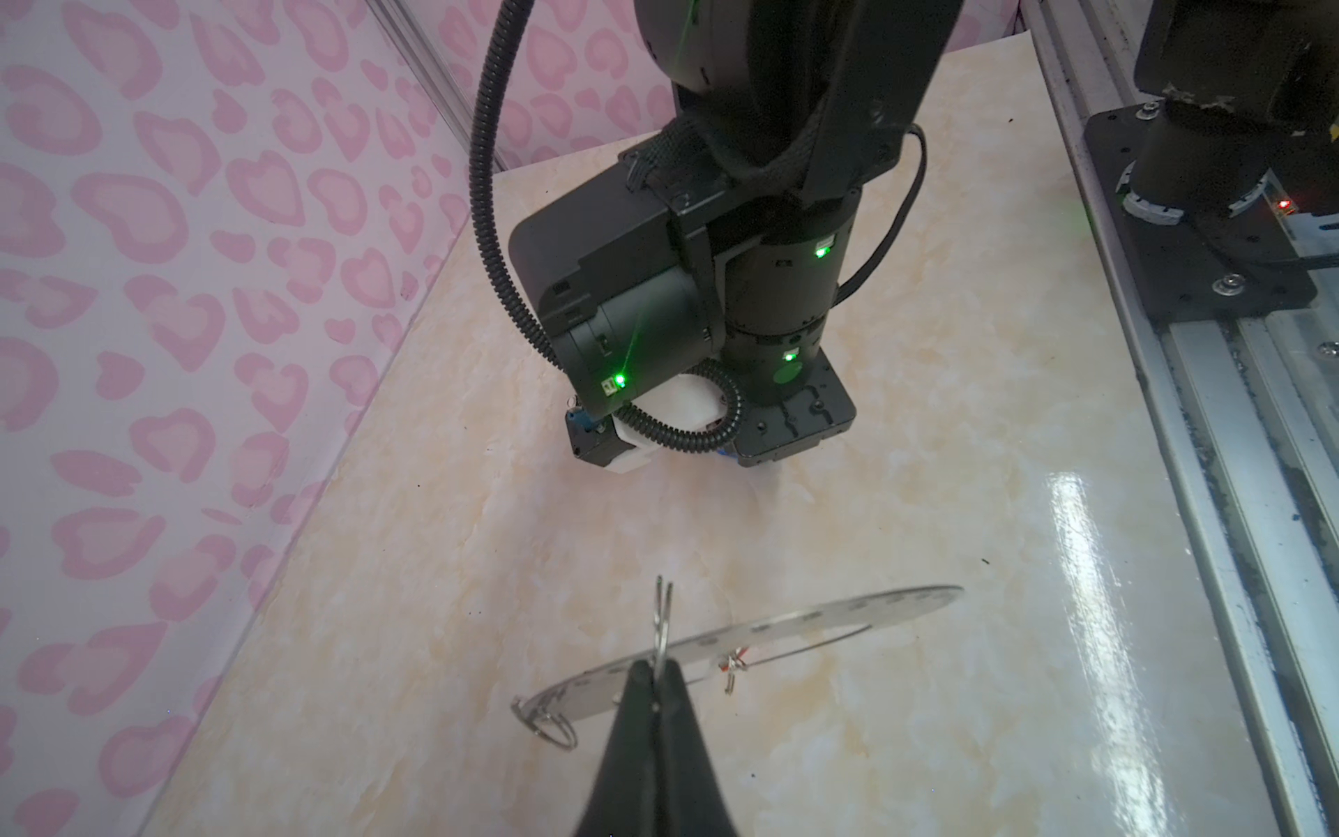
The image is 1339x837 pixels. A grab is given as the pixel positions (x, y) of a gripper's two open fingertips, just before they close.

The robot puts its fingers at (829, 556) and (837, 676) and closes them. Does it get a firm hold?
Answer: Yes

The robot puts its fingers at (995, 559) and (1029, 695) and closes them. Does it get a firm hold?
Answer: No

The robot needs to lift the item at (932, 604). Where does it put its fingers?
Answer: [[808, 587], [828, 653]]

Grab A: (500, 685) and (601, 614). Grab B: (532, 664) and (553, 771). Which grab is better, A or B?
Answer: B

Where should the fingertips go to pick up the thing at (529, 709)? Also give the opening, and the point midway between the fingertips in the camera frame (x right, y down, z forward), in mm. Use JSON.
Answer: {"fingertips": [[547, 658], [588, 759]], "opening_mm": 67, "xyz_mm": [-56, 180, 314]}

